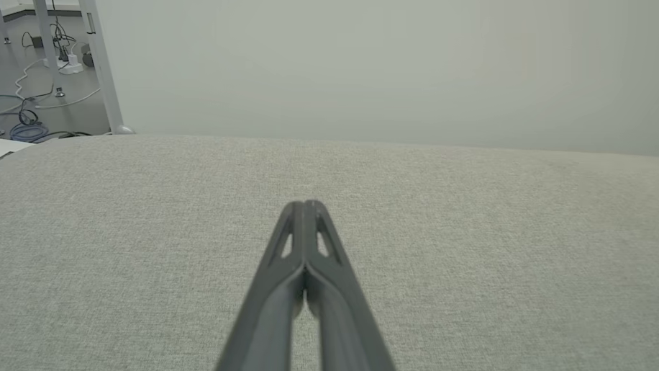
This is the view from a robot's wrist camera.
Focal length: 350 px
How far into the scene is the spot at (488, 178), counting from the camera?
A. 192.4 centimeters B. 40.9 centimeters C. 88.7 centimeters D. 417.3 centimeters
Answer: B
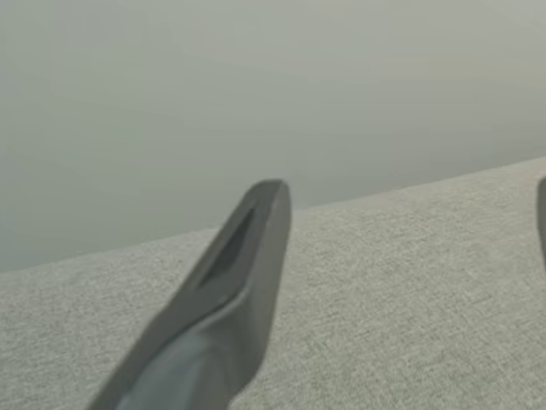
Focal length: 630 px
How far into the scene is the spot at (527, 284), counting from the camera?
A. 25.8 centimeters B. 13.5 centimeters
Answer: A
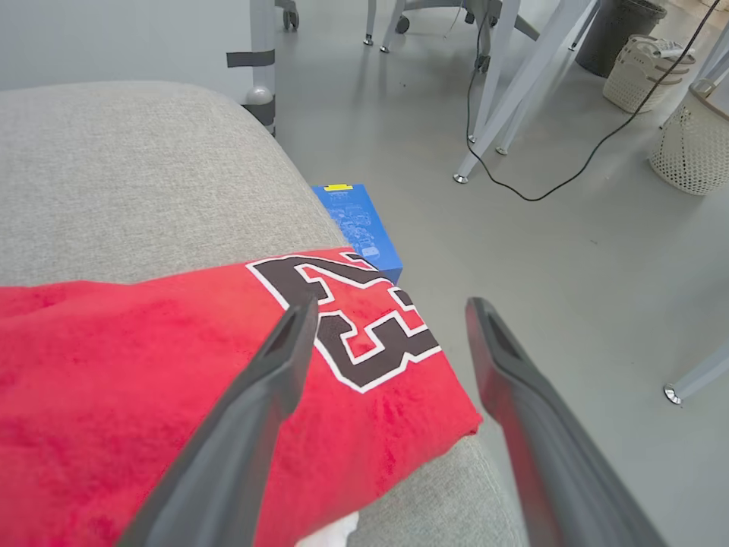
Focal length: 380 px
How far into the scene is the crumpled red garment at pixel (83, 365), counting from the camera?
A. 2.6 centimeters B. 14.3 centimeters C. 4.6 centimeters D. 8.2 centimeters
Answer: B
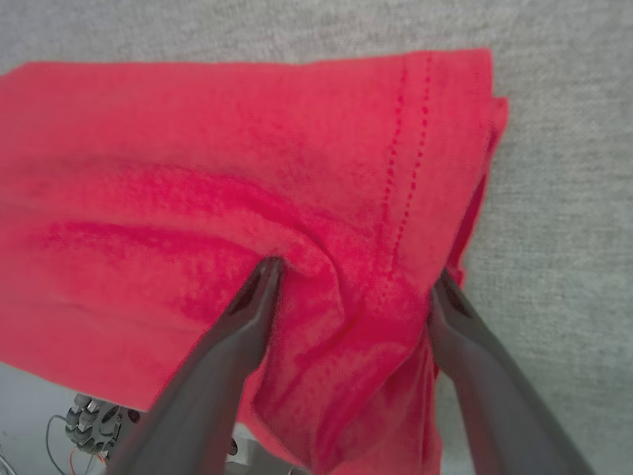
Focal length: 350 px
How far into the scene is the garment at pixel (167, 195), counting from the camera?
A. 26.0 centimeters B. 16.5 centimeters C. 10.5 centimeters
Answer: C
